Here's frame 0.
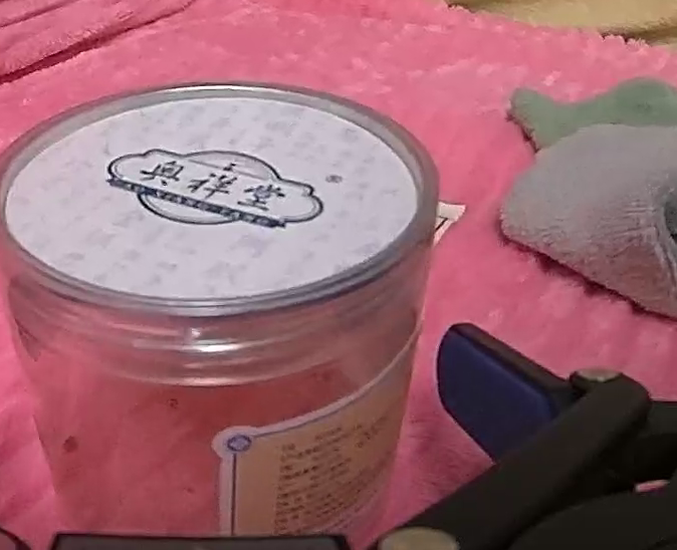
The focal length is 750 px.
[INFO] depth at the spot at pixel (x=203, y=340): 104 mm
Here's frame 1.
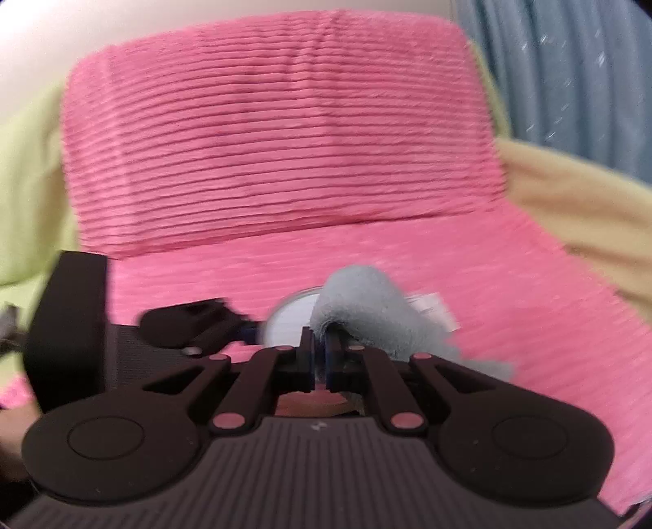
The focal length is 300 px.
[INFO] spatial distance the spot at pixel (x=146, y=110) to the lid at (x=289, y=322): 459 mm
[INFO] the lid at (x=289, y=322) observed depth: 193 mm
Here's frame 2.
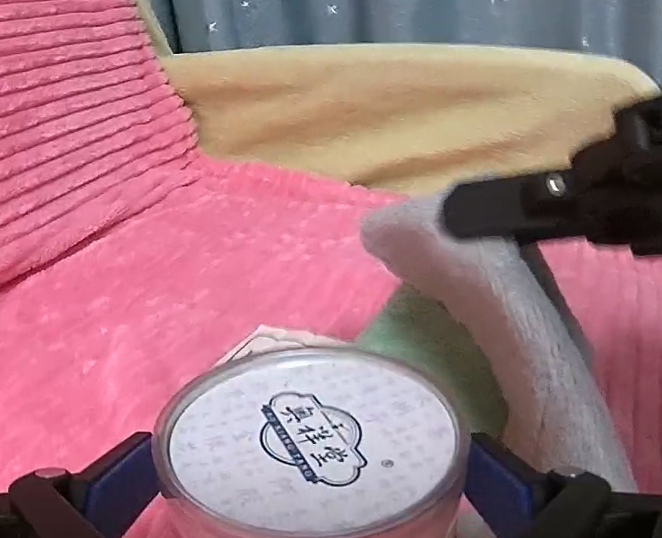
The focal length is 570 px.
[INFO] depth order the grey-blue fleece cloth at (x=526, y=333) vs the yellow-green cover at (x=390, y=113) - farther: The yellow-green cover
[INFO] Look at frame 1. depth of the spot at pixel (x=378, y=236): 474 mm
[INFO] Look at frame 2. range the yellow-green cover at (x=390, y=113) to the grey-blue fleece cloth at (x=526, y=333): 436 mm
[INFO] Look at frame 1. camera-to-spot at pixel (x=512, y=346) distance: 244 mm
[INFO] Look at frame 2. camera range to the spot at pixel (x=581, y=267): 413 mm
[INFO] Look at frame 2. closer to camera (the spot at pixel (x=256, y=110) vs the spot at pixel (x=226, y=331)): The spot at pixel (x=226, y=331)
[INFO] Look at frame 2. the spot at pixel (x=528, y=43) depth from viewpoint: 706 mm
